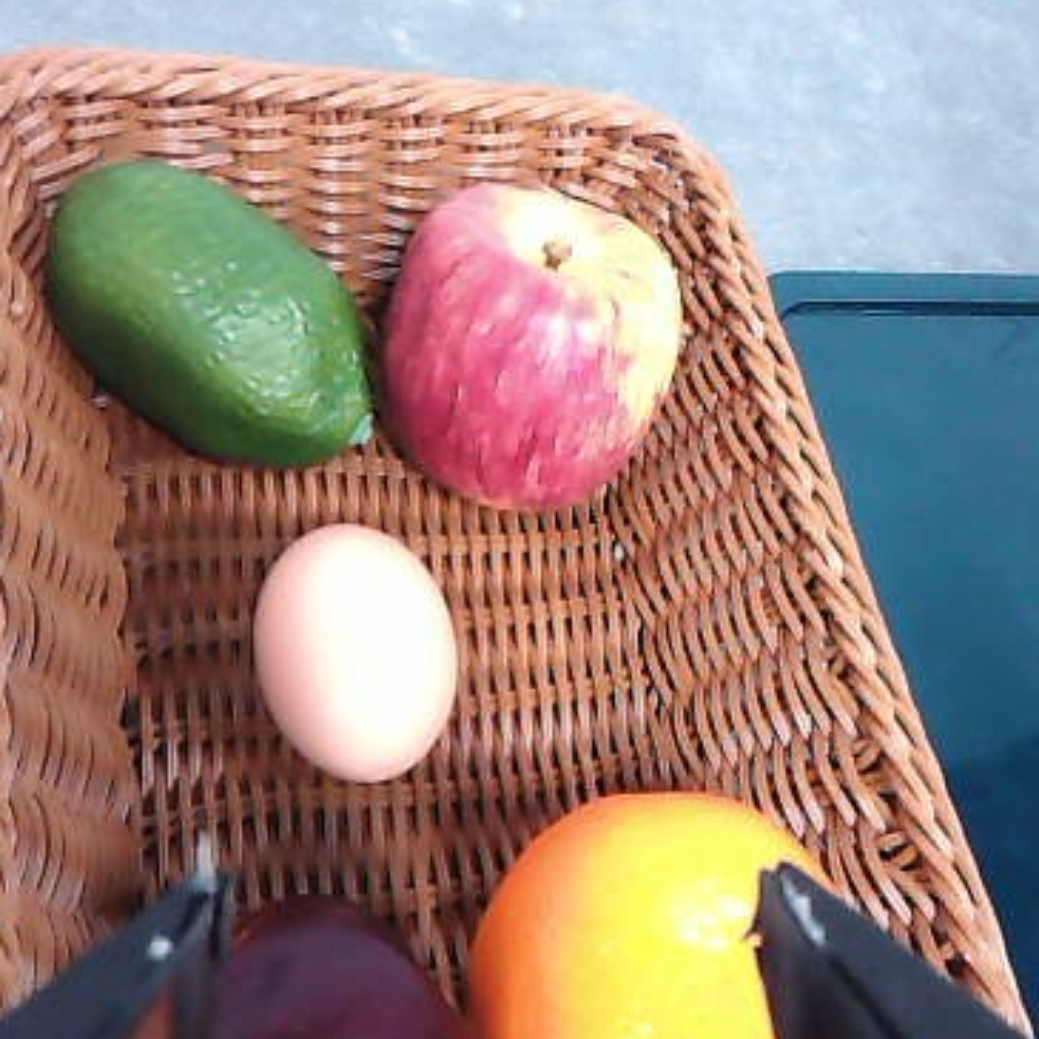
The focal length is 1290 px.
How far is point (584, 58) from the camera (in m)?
0.453
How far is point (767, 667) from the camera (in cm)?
30.5
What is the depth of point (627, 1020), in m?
0.231
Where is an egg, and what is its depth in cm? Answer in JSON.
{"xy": [351, 619], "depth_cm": 27.3}
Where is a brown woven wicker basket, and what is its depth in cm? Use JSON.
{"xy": [676, 633], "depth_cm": 32.7}
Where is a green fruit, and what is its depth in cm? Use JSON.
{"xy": [194, 306], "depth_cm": 28.5}
